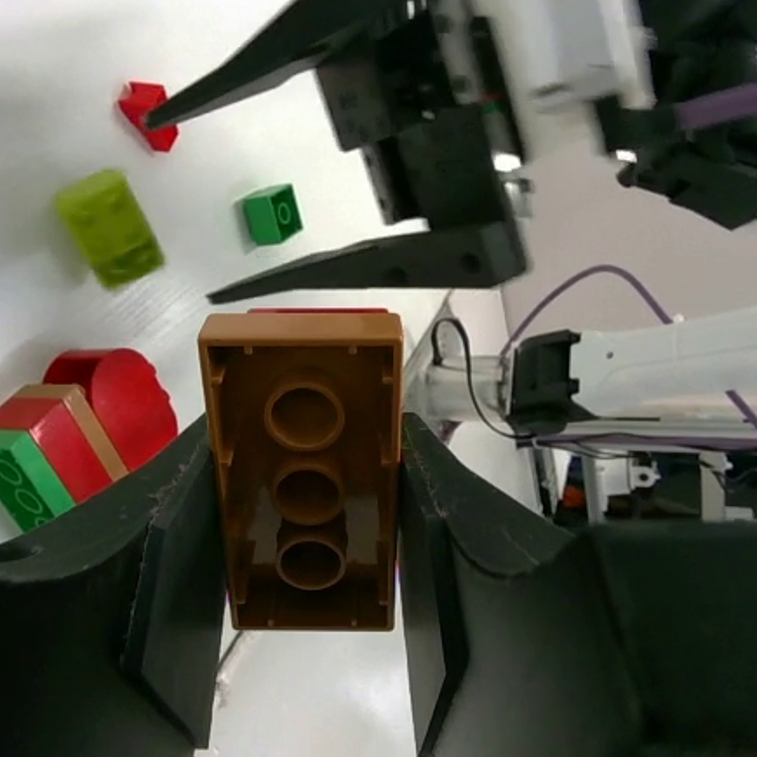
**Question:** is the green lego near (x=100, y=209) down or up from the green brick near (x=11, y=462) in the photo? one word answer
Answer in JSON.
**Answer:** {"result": "up"}

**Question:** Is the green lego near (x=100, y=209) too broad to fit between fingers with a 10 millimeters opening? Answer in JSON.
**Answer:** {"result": true}

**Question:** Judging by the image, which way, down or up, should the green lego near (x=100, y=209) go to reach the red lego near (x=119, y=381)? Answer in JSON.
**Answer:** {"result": "down"}

